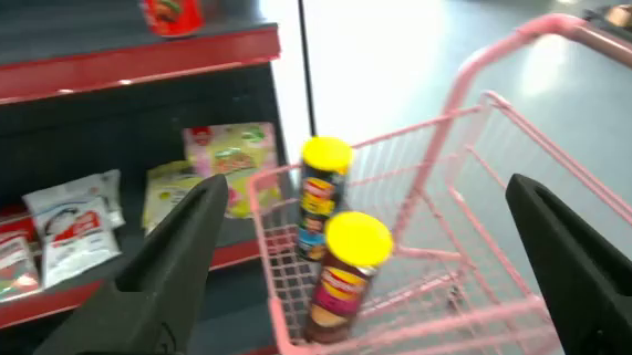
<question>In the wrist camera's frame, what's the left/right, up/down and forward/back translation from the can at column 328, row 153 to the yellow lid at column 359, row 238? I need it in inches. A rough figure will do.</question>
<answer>right 1 in, down 4 in, back 5 in</answer>
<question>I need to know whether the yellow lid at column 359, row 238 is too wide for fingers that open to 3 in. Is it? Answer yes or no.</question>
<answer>no</answer>
